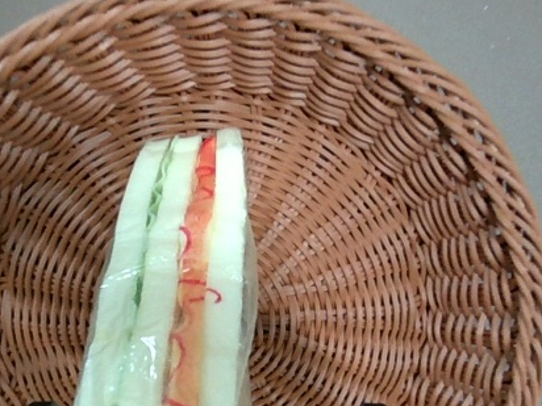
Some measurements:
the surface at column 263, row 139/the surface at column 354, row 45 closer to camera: surface at column 354, row 45
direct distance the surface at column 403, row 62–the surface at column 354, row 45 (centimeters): 2
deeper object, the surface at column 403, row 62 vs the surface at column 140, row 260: surface at column 403, row 62
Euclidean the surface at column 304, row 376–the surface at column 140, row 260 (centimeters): 12
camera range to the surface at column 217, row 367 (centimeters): 16
